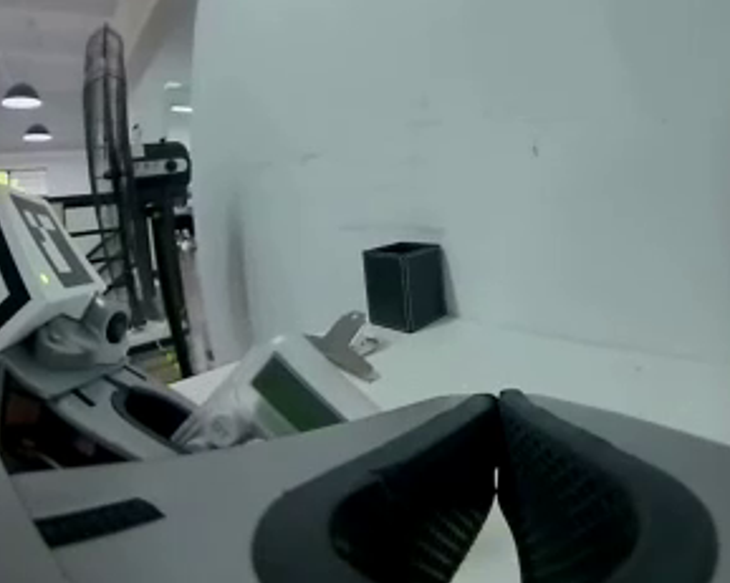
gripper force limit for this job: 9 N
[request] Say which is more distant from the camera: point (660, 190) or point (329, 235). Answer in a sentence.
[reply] Depth comparison of point (660, 190) and point (329, 235): the farther is point (329, 235).
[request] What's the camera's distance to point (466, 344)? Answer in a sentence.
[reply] The distance from the camera to point (466, 344) is 0.529 meters.
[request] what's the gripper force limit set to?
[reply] 9 N
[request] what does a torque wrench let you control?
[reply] how tightly a bolt or nut is turned
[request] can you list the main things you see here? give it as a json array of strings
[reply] ["gripper fingers", "dark open-top box", "white device with a greenish screen", "metal clip", "block with black and white markers", "large fan", "hanging lamps", "white wall"]
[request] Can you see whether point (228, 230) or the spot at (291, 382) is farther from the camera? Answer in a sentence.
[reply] Of point (228, 230) and the spot at (291, 382), the one with the larger depth is point (228, 230).
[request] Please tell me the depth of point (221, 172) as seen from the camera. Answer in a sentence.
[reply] Point (221, 172) appears at a camera distance of 1.373 meters.
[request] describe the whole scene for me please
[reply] a gripper with dark ribbed fingers points over a white surface, where a dark open-top container stands against a pale wall. to the left of it are a metal clip and a white device with a greenish screen. further left there's a block with black and white markers, and behind it a big fan and some hanging lamps in a larger room.
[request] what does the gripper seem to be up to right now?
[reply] jaws closed, not clearly holding anything
